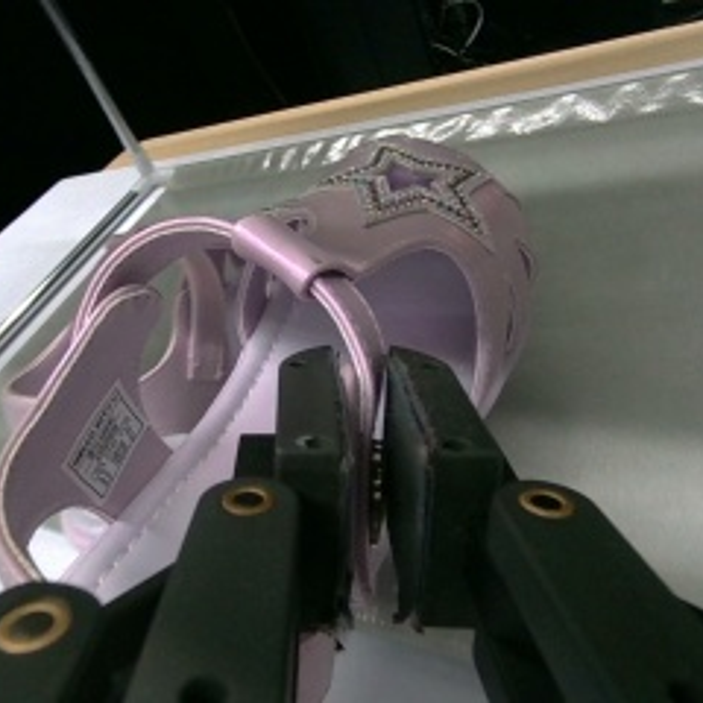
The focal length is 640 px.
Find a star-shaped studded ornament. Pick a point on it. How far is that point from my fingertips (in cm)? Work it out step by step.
Where the fingertips would meet: at (345, 388), depth ≈ 11.2 cm
Star-shaped studded ornament: at (405, 183), depth ≈ 14.4 cm
Forward = object depth - fingertip depth = 14.4 - 11.2 = 3.2 cm
Right of the fingertips ≈ 1.6 cm
Down from the fingertips ≈ -4.5 cm
Straight-line distance = √(forward² + right² + down²) = √(3.2² + 1.6² + (-4.5)²) = 5.7 cm
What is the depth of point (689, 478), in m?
0.16
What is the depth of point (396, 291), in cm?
18.0
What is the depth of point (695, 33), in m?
0.29
